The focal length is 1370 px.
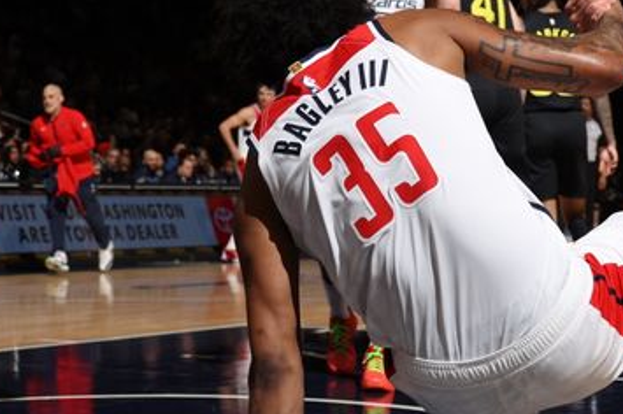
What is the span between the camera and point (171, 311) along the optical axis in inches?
366

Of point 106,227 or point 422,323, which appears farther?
point 106,227

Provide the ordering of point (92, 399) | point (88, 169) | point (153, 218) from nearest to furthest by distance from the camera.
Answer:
point (92, 399) < point (88, 169) < point (153, 218)

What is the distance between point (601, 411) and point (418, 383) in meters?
2.51

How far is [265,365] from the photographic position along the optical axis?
2742 mm

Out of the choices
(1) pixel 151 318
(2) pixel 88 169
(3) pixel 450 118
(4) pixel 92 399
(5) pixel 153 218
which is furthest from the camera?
(5) pixel 153 218

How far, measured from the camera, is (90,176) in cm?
1394

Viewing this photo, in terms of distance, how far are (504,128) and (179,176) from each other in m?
12.8

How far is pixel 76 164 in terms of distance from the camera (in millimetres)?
13823

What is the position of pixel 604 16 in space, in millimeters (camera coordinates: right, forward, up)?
(616, 2837, 401)

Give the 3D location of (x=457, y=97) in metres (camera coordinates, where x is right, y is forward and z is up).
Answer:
(0.27, 2.56, 0.21)

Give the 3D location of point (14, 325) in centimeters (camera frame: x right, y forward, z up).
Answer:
(-176, 831, -71)

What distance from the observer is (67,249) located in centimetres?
1537

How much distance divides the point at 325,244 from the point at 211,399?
285cm

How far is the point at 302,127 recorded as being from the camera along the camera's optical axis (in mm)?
2577

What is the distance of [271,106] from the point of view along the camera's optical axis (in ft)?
8.75

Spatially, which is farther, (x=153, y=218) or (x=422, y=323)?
(x=153, y=218)

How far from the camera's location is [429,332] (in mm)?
2533

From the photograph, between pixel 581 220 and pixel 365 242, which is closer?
pixel 365 242

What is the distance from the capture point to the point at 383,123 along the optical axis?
2498mm

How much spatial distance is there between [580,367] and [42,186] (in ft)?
41.9

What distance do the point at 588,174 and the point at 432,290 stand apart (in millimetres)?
6606

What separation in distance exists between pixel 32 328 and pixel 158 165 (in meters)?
10.8
